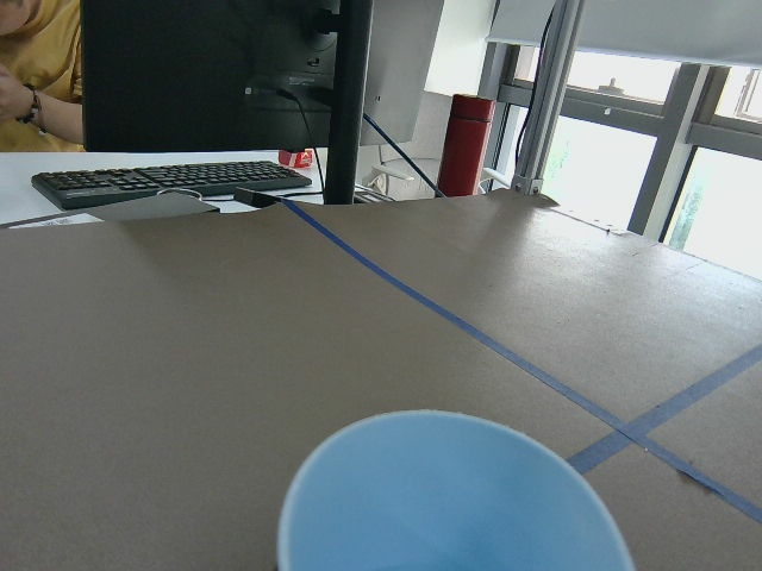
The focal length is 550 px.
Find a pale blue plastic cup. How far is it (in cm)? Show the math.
Position in the image: (419, 490)
Edge pixels: (289, 490), (592, 490)
Apparent span = 592 - 289 = 303 px
Real span: about 9.6 cm
Depth = focal length * real span / apparent span = 550 * 9.6 / 303 = 17.4 cm
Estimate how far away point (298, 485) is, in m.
0.17
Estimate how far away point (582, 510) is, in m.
0.17
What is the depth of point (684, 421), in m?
0.33
